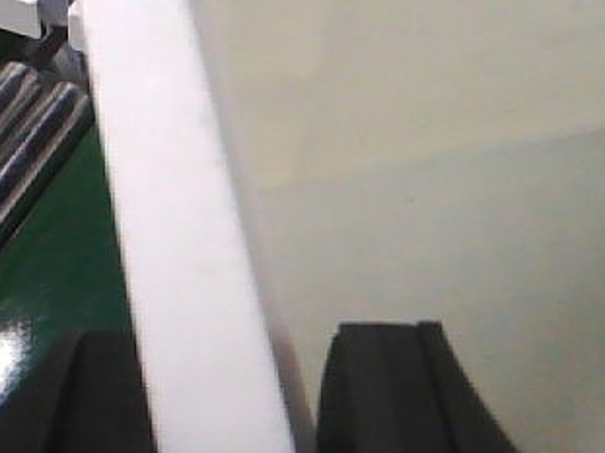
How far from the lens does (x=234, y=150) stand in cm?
11.1

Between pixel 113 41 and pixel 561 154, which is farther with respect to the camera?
pixel 561 154

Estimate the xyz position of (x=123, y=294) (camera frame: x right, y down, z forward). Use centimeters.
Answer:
(-8.7, 3.3, 46.6)

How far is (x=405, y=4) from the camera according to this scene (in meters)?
0.282

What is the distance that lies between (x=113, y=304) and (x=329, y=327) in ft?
0.560

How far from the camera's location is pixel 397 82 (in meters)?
0.312

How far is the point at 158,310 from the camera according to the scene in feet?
0.320

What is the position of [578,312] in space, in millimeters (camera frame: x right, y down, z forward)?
(96, 30, 349)

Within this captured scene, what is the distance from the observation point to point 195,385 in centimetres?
9.3

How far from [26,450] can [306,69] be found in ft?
0.738

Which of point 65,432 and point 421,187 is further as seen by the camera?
point 421,187

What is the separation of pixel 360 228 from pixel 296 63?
8.1cm

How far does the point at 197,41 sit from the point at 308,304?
227 mm

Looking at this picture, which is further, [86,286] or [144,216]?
[86,286]

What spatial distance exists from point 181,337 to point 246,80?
0.666 feet

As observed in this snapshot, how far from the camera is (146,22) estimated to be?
0.380 feet

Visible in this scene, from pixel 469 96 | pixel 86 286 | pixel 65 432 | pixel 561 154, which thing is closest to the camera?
pixel 65 432

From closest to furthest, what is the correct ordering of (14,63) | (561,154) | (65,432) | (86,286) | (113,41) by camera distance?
(65,432) < (113,41) < (561,154) < (86,286) < (14,63)

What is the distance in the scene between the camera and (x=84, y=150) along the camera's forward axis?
55.9cm

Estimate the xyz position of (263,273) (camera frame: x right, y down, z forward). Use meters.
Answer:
(-0.004, 0.005, 0.104)

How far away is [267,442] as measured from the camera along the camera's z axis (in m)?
0.092

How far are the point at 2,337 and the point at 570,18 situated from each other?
0.324m

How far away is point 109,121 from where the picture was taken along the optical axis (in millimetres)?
110
